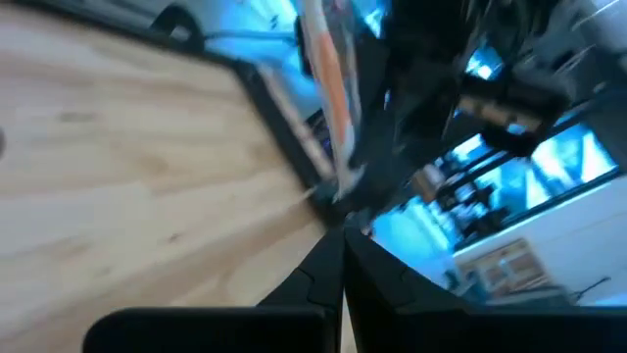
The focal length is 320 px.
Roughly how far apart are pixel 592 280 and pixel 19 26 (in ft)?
15.624

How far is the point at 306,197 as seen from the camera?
609mm

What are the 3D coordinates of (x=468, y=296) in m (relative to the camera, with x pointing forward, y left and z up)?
(2.081, -1.012, -0.773)

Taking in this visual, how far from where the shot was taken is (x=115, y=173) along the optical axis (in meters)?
0.323

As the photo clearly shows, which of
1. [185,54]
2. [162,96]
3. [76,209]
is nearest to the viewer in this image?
[76,209]

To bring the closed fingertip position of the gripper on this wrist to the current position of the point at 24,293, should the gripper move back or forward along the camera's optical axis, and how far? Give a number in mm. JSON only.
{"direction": "forward", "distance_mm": 109}

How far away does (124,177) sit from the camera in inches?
12.95

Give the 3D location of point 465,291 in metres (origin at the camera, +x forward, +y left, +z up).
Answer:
(2.122, -1.012, -0.755)

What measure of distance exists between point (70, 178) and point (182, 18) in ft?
1.279

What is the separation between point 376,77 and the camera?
0.185 metres

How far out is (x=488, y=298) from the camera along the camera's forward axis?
80.74 inches

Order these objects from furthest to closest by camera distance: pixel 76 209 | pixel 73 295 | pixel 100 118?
pixel 100 118 > pixel 76 209 > pixel 73 295

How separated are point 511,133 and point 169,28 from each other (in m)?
0.559

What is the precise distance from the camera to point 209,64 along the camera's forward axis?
1.973ft

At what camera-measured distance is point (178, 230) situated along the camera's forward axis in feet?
1.132

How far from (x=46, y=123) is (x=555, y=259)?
15.248ft

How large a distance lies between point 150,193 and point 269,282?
0.182 metres

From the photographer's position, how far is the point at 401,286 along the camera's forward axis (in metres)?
0.064

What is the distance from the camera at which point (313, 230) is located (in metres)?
0.568

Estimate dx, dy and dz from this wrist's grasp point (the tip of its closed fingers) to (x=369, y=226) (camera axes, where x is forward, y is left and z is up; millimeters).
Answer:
(582, -108, -84)

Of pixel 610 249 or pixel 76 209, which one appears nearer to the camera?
pixel 76 209

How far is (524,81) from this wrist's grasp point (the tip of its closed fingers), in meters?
0.148

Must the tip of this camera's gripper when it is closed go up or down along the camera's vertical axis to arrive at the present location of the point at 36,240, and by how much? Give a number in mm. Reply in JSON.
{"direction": "down", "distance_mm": 28}

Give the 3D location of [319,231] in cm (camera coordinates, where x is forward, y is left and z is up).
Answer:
(58.1, -0.8, -9.6)

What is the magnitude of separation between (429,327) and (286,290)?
2.8 centimetres

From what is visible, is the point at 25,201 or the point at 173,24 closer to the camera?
the point at 25,201

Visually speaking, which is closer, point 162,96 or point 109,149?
point 109,149
